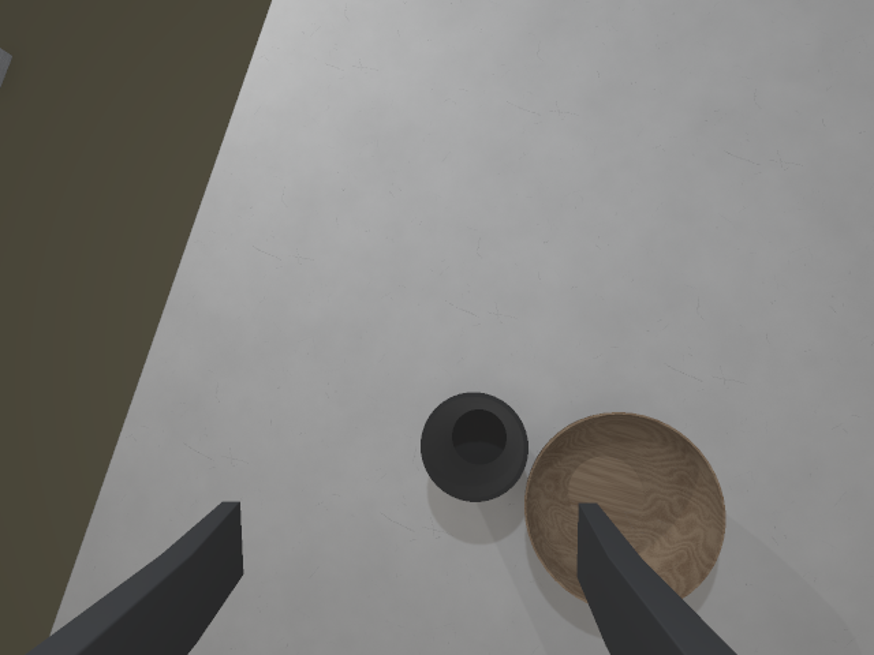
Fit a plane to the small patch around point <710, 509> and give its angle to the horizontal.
77 degrees

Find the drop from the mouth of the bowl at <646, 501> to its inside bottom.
6 cm

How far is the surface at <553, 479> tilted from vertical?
43 degrees

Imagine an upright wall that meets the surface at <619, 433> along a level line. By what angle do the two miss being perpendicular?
52 degrees

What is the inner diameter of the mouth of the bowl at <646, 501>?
12 cm

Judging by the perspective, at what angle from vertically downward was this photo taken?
10 degrees

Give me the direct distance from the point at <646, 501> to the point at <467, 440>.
14 cm

